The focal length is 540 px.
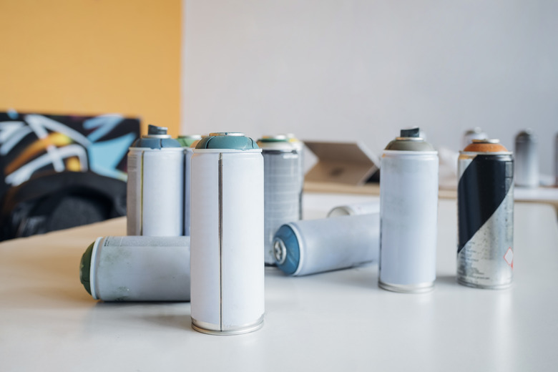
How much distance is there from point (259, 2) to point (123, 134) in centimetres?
172

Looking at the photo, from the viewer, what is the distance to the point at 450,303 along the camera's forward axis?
70 cm

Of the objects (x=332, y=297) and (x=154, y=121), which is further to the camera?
(x=154, y=121)

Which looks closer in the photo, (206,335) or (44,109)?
(206,335)

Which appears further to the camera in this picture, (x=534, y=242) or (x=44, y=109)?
(x=44, y=109)

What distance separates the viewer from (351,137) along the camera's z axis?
416 centimetres

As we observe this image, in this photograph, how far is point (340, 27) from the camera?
418 cm

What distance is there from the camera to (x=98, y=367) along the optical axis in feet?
1.61

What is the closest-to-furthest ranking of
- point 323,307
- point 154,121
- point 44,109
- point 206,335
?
point 206,335 → point 323,307 → point 44,109 → point 154,121

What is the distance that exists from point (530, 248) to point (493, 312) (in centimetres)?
46

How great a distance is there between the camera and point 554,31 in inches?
145

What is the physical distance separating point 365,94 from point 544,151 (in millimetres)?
1328

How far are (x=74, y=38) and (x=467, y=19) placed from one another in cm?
267

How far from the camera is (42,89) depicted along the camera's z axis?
293 centimetres

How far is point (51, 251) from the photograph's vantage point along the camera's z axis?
3.19ft

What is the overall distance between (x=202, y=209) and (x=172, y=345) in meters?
0.14

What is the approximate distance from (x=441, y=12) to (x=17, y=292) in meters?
3.81

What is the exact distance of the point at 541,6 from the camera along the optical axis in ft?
12.2

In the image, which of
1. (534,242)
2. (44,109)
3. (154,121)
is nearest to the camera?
(534,242)

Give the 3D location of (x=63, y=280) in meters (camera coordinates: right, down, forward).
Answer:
(-0.31, 0.14, 0.79)

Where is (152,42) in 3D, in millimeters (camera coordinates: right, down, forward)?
(-945, -1068, 4016)

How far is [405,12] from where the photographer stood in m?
4.00

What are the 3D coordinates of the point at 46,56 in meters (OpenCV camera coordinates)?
(-1.28, -0.71, 2.96)
